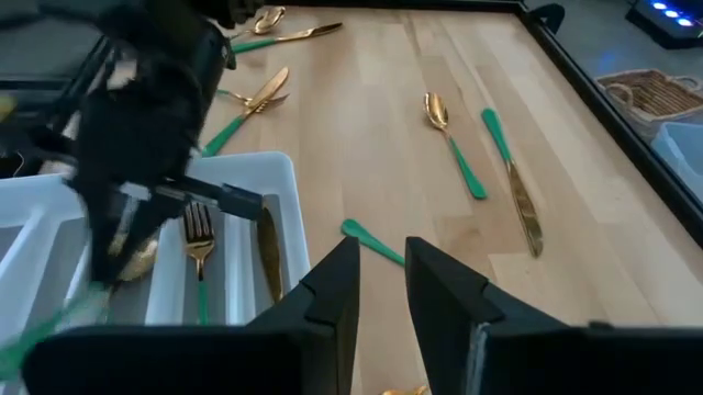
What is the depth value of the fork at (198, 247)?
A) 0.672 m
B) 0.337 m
B
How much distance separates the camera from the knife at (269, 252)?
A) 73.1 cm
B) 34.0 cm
B
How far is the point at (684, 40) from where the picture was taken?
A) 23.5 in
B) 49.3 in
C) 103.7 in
C
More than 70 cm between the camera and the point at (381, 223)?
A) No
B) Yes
A
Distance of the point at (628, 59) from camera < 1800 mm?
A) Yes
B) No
B
